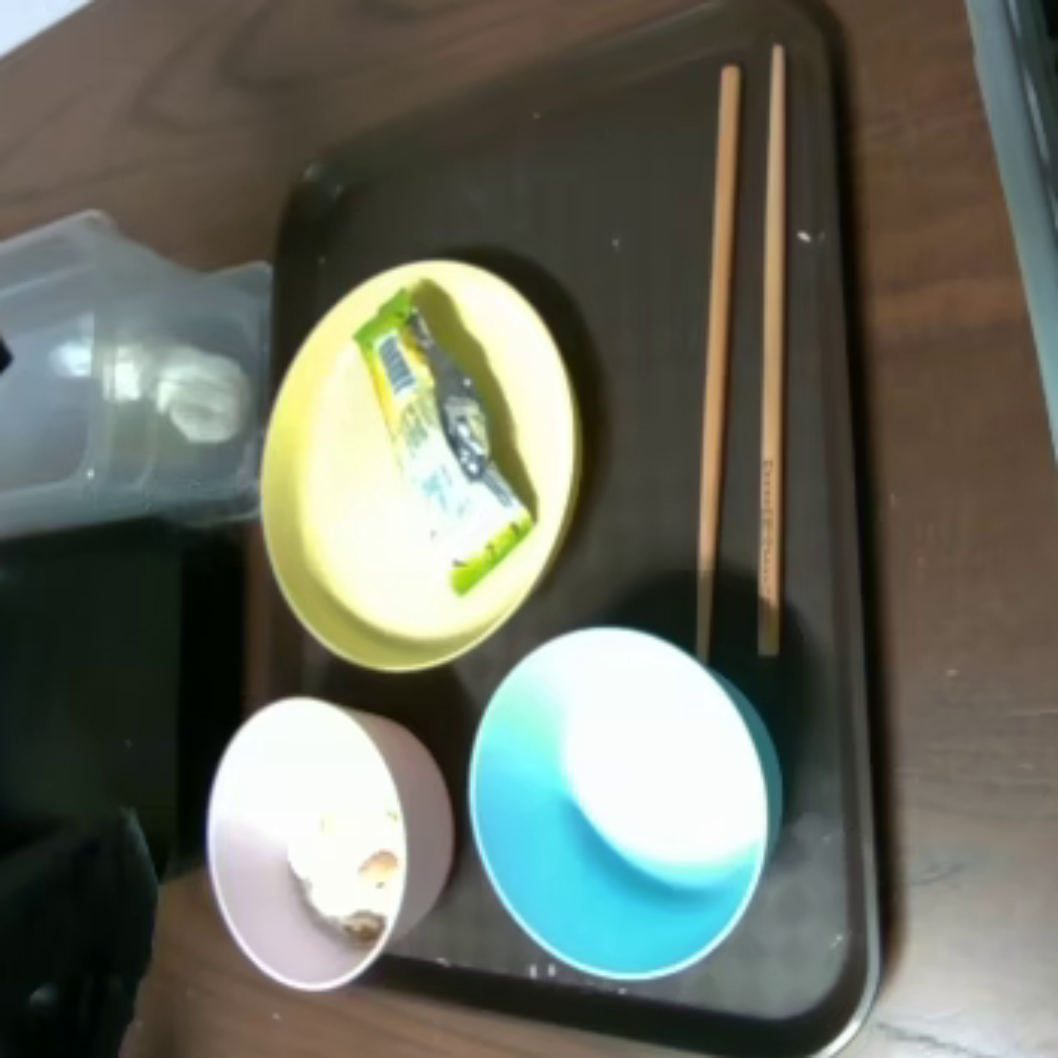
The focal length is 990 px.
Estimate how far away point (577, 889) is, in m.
0.372
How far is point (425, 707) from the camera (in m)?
0.445
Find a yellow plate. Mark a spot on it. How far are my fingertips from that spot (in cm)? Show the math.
Where the fingertips would meet: pixel (616, 890), depth ≈ 9.5 cm
Yellow plate: pixel (356, 559), depth ≈ 47.3 cm
Forward = object depth - fingertip depth = 47.3 - 9.5 = 37.8 cm
Right of the fingertips ≈ -12.6 cm
Down from the fingertips ≈ -2.0 cm
Total distance = sqrt(forward^2 + right^2 + down^2) = sqrt(37.8^2 + (-12.6)^2 + (-2.0)^2) = 39.9 cm
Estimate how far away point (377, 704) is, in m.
0.459
